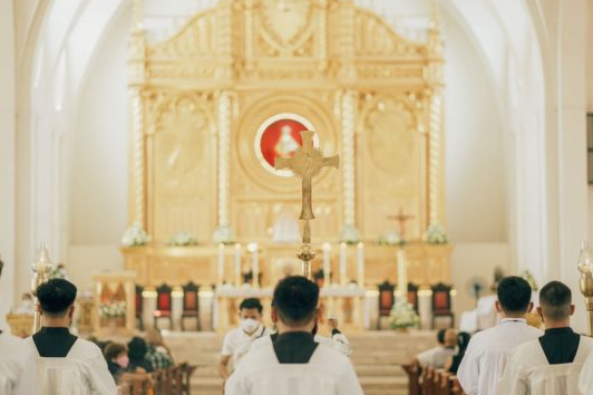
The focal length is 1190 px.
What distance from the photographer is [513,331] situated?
7.66 metres

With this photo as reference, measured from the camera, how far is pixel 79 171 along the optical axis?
25.8 m

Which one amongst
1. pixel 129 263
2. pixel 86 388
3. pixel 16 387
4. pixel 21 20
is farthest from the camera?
pixel 129 263

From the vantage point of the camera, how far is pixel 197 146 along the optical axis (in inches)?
972

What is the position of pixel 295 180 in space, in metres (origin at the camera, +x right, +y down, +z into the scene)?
(-0.01, -0.36, 24.68)

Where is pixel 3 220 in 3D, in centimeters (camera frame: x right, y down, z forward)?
(-465, 36, 1893)

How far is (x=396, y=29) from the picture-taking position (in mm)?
25394

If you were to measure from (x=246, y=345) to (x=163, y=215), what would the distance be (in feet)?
46.7

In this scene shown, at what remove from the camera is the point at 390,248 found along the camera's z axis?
23710 mm

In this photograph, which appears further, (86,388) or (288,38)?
(288,38)

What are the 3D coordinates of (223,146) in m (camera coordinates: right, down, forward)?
(-1.49, -1.04, 24.30)

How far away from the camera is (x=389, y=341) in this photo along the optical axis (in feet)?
66.2

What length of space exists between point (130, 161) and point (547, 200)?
9.21 meters

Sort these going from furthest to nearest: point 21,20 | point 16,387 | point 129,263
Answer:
point 129,263 > point 21,20 > point 16,387

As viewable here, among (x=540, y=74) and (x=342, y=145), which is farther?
(x=342, y=145)

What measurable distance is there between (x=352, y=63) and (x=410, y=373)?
9.72m

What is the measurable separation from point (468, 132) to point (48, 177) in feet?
29.8

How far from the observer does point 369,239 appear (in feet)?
79.8

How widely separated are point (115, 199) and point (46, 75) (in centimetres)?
400

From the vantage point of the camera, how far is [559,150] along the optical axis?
19.2 metres

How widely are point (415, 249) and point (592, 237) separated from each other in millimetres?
4947

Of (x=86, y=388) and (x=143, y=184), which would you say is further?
(x=143, y=184)

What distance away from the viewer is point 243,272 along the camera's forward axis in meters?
23.3
